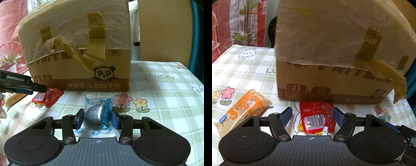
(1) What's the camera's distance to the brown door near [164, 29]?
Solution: 12.9 in
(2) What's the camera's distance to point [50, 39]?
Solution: 5.5 in
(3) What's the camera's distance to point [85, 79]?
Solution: 8.5 in
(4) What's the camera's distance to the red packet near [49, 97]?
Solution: 8.6 in
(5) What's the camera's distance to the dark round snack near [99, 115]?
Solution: 4.7 in
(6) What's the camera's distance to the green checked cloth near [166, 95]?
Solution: 7.1 in
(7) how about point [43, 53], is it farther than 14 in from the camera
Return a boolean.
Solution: false
